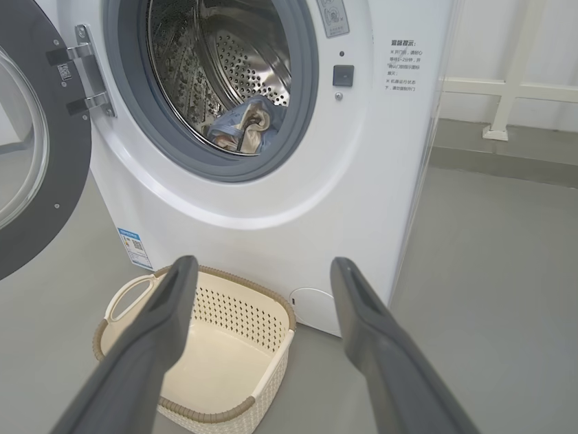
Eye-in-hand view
Operator: Straight-line distance, the spot at (x=52, y=146) to the spot at (x=427, y=263)? Use centimeters. Format: JSON
Robot: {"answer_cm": 78.7}
Operator: Straight-line distance, the spot at (x=8, y=239) to the spot at (x=9, y=248)? Use centimeters. Format: JSON
Robot: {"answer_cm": 1.6}
Operator: Straight-line distance, the spot at (x=69, y=180) to the spot at (x=238, y=125)? Use centimeters. Format: JSON
Robot: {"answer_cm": 29.7}
Operator: depth from camera for the spot at (x=8, y=239)
Use centimeters. Format: JSON
Robot: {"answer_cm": 45.8}
Operator: The spot at (x=427, y=263): less than 50 centimeters from camera? Format: JSON
Robot: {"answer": false}
Operator: camera to the spot at (x=3, y=417) distance pls
Use centimeters. Format: JSON
Robot: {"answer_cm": 50.9}
Operator: depth from camera for the spot at (x=69, y=180)
Use centimeters. Format: JSON
Robot: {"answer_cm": 51.8}
